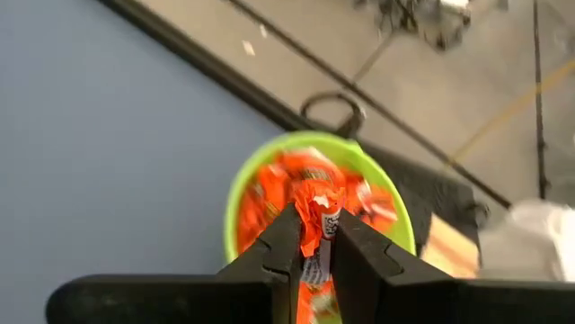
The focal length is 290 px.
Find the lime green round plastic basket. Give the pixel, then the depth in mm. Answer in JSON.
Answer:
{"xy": [240, 194], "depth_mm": 187}

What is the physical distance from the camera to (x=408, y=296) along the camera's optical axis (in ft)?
0.163

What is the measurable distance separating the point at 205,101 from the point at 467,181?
1947mm

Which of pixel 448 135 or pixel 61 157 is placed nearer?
pixel 61 157

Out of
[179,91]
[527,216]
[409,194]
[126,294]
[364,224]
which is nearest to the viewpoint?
[126,294]

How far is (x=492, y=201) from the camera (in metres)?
1.857

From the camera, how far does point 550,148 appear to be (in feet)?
7.958

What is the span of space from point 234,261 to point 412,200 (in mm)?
355

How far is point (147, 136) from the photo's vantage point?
0.954 ft

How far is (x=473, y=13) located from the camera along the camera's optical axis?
2.837 m

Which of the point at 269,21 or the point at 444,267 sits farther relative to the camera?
the point at 269,21

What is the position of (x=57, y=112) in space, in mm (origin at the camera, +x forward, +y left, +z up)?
(265, 214, 47)

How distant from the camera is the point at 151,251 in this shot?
25.4 cm

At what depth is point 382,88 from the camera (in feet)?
5.981

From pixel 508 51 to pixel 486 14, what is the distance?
1.532ft

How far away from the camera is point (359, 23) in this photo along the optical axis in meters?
1.997

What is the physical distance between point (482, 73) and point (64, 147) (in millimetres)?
2970

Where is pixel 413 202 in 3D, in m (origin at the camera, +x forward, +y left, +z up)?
(0.373, -0.160, -0.049)
